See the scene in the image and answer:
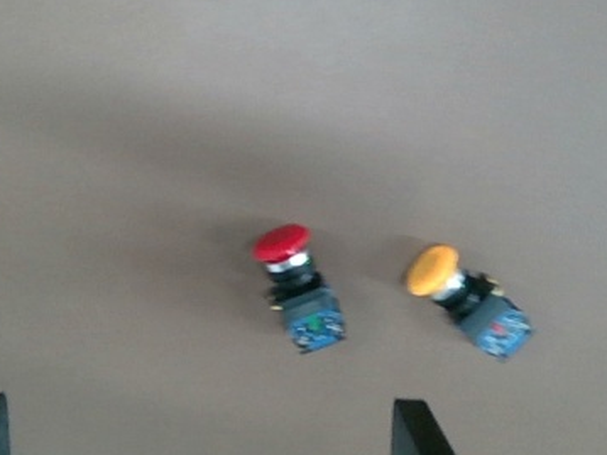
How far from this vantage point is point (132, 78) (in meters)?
0.409

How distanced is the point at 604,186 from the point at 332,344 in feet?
0.687

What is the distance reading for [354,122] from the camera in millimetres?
426

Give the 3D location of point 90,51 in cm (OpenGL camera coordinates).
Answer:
(-13.7, 11.3, -40.3)

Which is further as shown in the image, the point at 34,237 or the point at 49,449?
the point at 49,449

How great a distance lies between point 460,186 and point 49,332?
298 mm

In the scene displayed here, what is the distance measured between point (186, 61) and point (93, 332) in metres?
0.198

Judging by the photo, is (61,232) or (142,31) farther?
(61,232)

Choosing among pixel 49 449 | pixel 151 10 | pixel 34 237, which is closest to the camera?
pixel 151 10

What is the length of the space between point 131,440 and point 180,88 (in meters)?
0.254

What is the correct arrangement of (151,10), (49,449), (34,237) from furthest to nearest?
(49,449)
(34,237)
(151,10)

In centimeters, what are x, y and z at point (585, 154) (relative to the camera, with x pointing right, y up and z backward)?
(18.4, 4.8, -44.1)

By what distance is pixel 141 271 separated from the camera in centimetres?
44.3

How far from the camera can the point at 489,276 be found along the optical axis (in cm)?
45.8

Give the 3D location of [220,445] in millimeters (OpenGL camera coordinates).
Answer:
(-61, -156, -479)

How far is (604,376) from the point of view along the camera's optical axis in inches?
19.00

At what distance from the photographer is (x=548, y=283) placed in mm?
462

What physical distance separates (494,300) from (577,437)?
137 mm

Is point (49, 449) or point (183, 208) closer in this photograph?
point (183, 208)

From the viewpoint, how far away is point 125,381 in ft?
1.517

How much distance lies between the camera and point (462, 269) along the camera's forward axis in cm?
43.7

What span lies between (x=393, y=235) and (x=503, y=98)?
114mm

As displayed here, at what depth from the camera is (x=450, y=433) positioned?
487 millimetres
